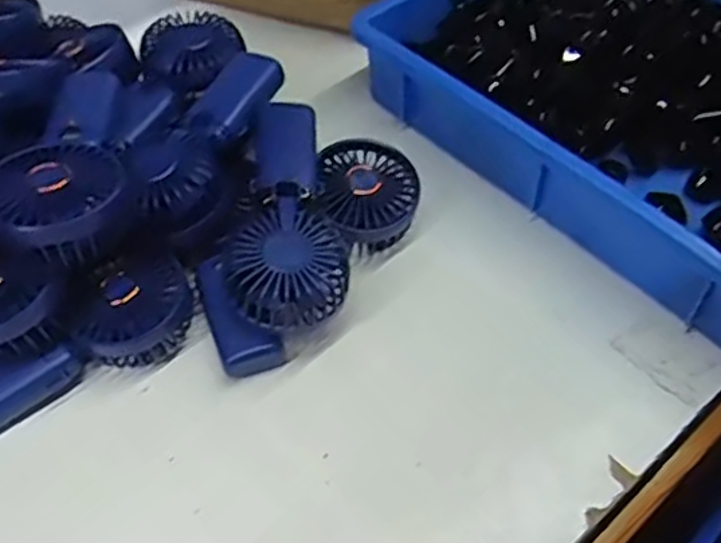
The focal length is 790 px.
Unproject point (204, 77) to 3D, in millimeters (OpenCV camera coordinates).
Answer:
(-125, -152, 658)

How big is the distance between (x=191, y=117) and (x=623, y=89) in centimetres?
35.5

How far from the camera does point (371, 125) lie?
0.77 m

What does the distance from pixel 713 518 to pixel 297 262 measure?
0.43 metres

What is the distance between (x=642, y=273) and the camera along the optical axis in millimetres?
590

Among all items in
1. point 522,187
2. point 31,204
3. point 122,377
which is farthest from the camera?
point 522,187

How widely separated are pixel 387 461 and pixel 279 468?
0.07m

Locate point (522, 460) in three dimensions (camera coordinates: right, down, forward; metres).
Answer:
(0.107, 0.126, 0.512)

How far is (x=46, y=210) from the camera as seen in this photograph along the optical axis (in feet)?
1.60

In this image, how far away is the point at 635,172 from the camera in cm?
67.4

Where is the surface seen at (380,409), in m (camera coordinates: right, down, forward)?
(0.013, 0.094, 0.523)

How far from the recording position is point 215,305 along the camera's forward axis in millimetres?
556

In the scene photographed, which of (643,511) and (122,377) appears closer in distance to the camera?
(643,511)

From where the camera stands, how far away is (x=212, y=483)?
0.50 meters

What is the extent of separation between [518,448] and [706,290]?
17.0 centimetres

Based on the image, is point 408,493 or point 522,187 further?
point 522,187

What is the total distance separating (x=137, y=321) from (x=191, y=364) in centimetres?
4.7

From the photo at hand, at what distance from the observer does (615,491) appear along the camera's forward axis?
0.49m

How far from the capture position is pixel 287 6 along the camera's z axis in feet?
2.73

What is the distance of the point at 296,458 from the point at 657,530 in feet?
1.20

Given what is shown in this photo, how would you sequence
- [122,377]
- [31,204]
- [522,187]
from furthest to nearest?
[522,187] > [122,377] > [31,204]

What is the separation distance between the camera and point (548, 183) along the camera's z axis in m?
0.62

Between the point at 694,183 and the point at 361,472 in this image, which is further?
the point at 694,183
